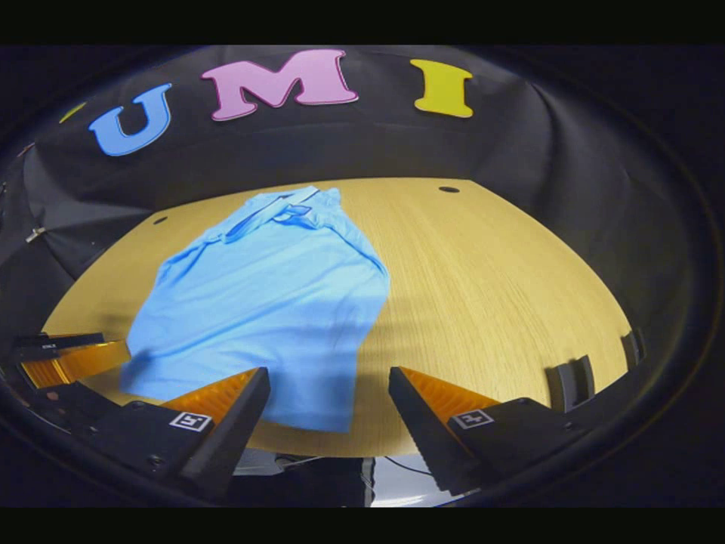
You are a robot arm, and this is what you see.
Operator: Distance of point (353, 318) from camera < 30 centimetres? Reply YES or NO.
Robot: YES
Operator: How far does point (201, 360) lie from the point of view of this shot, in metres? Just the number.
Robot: 0.175
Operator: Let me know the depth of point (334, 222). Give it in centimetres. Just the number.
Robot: 40.3
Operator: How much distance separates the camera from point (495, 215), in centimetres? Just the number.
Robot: 44.6
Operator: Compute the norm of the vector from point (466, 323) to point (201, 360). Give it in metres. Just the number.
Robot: 0.285
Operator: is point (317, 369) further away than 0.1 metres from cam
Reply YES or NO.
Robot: YES
